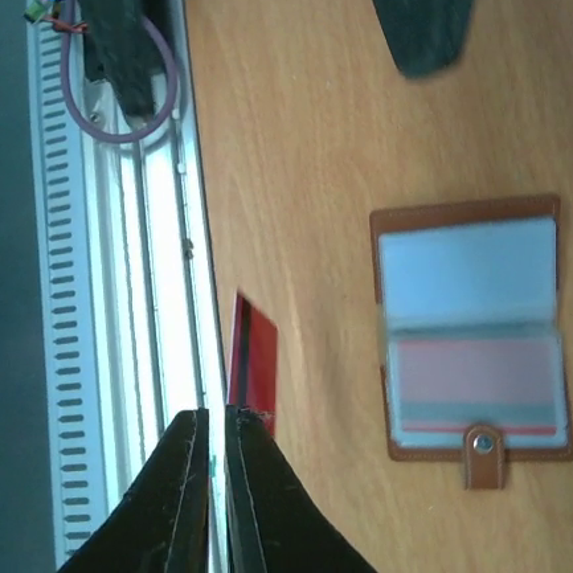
<question>In the real world, how long is the card holder in cm?</question>
<answer>14.9 cm</answer>
